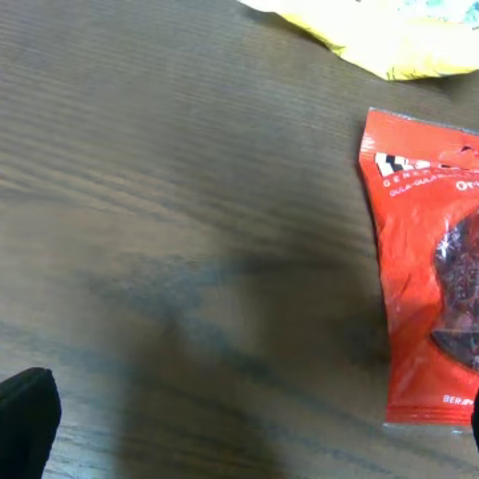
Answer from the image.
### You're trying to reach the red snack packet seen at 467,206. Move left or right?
right

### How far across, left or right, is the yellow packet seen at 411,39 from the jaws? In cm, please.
right 8.7cm

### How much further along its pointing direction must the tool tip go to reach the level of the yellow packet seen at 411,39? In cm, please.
20.5cm

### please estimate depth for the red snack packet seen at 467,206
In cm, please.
19.2cm

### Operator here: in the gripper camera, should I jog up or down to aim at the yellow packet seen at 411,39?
up

